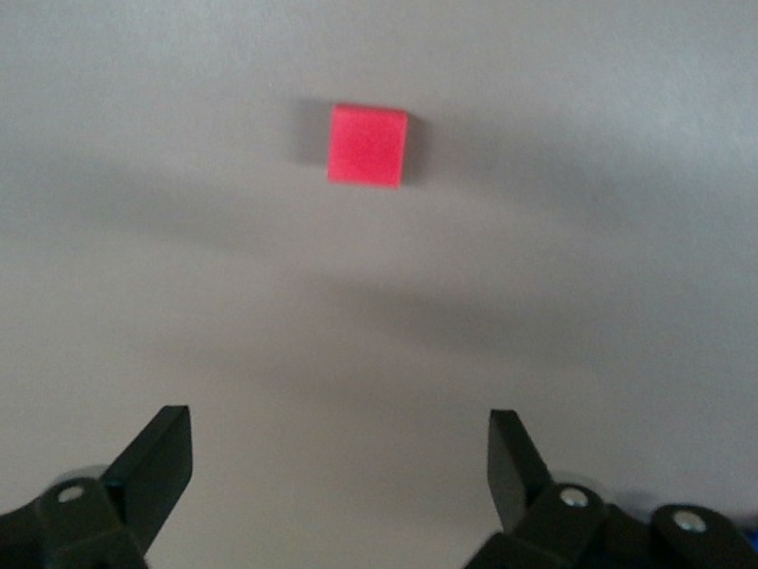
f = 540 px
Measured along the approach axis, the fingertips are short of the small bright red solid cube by 10 centimetres.
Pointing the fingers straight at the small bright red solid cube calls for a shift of 1 centimetre right and 10 centimetres up.
